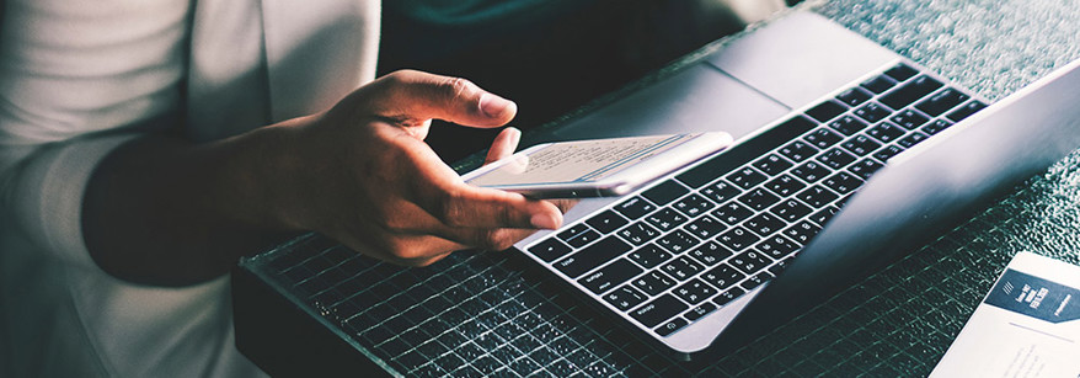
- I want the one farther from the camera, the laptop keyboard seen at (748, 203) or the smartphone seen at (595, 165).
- the laptop keyboard
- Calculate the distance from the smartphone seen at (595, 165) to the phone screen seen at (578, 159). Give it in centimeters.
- 2.9 cm
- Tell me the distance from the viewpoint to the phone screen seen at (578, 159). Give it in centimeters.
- 80.1 cm
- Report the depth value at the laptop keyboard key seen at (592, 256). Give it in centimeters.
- 85.8 cm
